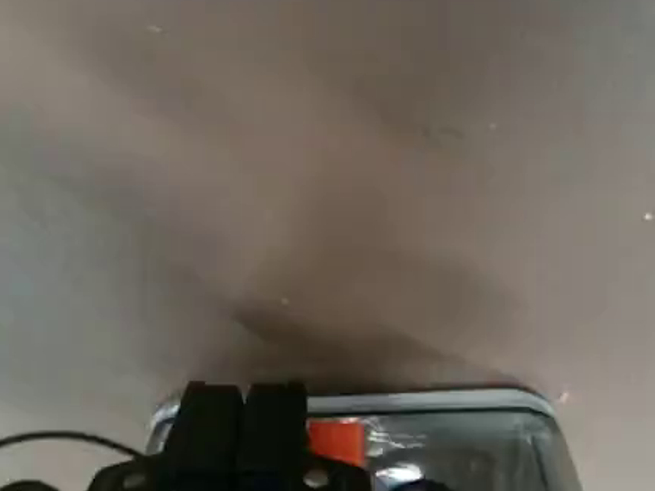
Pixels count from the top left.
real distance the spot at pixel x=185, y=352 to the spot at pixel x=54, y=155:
7.4 centimeters
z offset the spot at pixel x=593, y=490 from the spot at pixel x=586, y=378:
3.9 centimeters
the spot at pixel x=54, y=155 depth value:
13.6 centimeters
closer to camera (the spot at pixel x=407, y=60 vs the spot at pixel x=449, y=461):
the spot at pixel x=407, y=60
